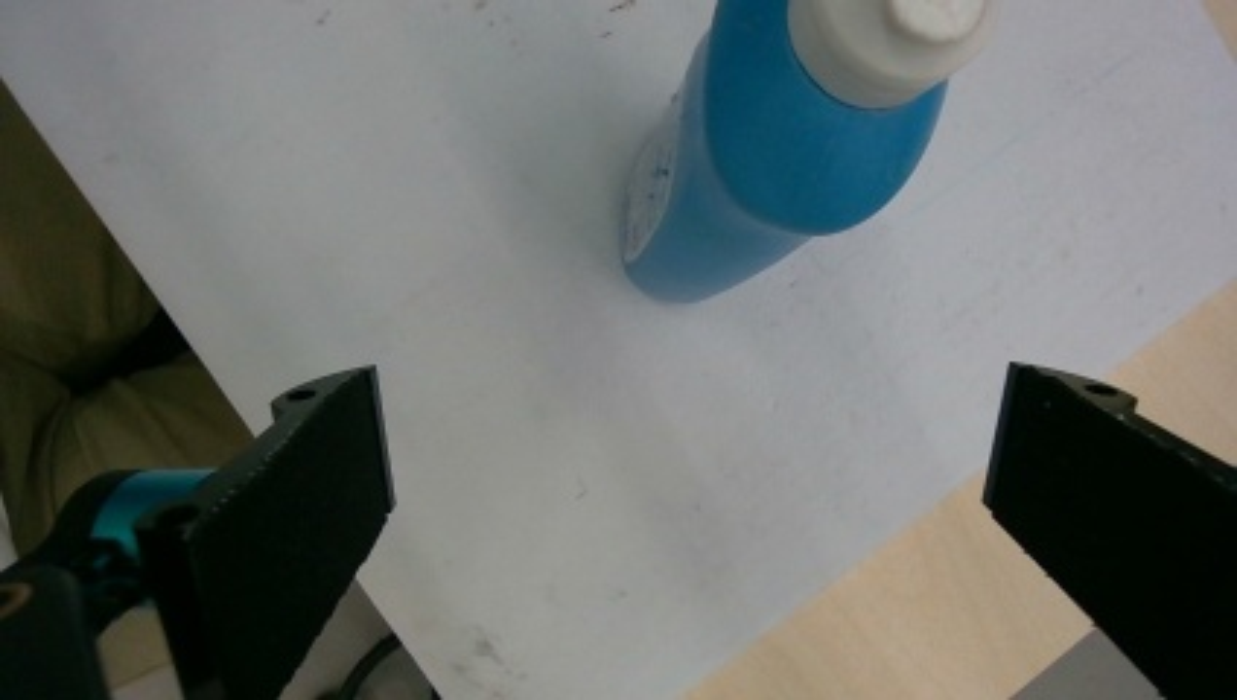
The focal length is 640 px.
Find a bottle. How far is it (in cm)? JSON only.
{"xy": [780, 156], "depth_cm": 12.4}
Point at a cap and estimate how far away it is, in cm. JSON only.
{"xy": [879, 48], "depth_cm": 10.1}
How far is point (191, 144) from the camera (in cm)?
26.3
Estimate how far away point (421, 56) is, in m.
0.275
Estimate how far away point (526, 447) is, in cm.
27.5
